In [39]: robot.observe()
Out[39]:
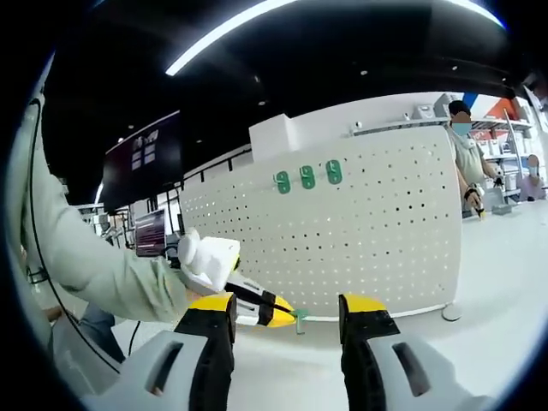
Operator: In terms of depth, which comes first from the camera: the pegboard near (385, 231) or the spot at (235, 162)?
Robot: the pegboard near (385, 231)
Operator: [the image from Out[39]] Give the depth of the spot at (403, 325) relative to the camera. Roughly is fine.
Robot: roughly 24 cm
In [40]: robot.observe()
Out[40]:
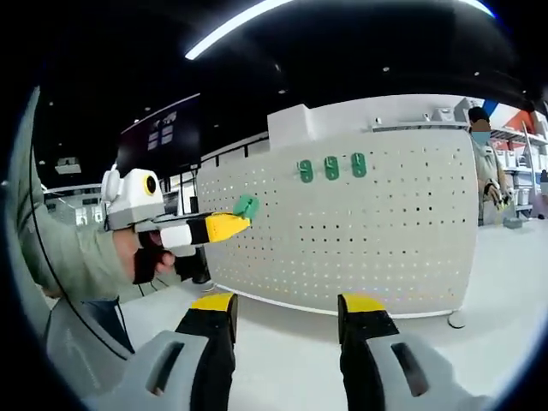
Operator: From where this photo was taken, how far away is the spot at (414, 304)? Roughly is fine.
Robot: roughly 26 cm
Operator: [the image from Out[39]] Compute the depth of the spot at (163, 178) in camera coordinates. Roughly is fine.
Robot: roughly 62 cm
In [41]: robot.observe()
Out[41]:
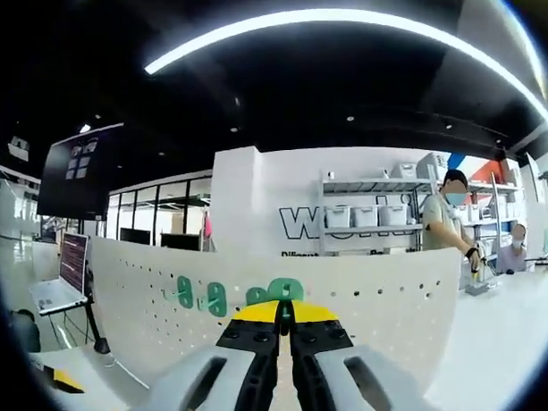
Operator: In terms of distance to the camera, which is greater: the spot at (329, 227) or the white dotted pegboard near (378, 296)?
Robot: the spot at (329, 227)
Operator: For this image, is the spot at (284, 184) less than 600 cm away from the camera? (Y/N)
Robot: Y
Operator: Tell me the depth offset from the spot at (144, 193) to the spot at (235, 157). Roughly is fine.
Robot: roughly -138 cm
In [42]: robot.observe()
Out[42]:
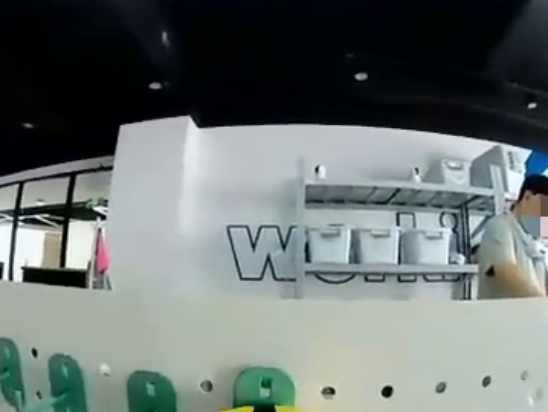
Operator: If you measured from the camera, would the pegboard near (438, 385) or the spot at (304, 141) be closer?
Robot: the pegboard near (438, 385)
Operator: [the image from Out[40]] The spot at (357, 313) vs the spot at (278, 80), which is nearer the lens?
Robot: the spot at (357, 313)
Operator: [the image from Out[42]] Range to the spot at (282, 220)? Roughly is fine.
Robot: roughly 265 cm
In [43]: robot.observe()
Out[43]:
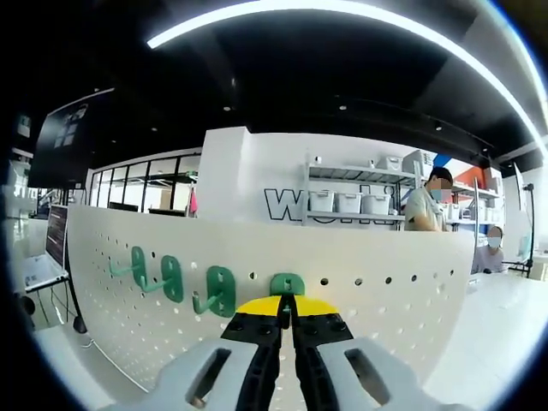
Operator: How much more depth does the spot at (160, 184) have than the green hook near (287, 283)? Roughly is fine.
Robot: roughly 340 cm
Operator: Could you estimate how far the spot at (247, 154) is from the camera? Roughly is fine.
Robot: roughly 269 cm
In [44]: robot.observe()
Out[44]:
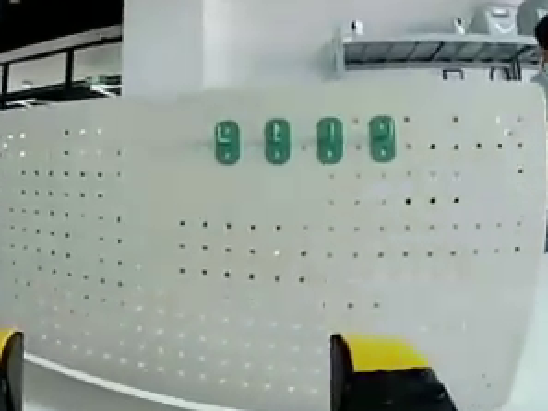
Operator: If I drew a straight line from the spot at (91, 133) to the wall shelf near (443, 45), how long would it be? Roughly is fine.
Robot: roughly 249 cm
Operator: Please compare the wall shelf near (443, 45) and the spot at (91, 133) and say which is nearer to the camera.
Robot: the spot at (91, 133)
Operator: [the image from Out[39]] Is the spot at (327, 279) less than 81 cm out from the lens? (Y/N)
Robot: Y
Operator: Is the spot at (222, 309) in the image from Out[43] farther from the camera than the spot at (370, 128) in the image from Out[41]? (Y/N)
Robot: N
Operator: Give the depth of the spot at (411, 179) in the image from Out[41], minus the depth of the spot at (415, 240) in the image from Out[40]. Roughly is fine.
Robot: 170 cm
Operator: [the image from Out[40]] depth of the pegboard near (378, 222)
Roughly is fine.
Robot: roughly 29 cm
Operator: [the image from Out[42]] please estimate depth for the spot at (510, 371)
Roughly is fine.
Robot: roughly 11 cm
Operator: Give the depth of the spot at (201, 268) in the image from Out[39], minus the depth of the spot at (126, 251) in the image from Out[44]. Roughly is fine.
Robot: -23 cm
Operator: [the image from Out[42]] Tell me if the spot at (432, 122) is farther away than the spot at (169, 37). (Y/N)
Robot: Y
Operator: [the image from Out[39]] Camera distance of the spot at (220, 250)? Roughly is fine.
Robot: roughly 20 cm
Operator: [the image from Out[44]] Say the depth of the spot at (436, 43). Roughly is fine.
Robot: roughly 223 cm
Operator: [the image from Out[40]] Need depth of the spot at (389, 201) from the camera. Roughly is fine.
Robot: roughly 28 cm
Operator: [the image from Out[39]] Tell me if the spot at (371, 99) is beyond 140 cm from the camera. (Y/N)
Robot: Y
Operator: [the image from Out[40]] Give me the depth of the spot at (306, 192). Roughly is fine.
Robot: roughly 35 cm
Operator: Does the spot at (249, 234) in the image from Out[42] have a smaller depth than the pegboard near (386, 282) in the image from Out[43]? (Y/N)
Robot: N
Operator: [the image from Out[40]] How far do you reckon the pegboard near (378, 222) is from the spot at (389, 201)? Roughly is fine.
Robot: roughly 4 cm
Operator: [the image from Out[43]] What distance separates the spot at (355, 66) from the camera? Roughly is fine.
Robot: roughly 143 cm
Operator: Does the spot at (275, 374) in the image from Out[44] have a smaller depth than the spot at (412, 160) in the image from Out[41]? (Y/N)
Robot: Y
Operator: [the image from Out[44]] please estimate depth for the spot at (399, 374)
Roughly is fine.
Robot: roughly 9 cm
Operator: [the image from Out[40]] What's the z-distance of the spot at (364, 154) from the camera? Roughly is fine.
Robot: roughly 29 cm
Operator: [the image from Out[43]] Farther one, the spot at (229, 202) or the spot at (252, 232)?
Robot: the spot at (229, 202)
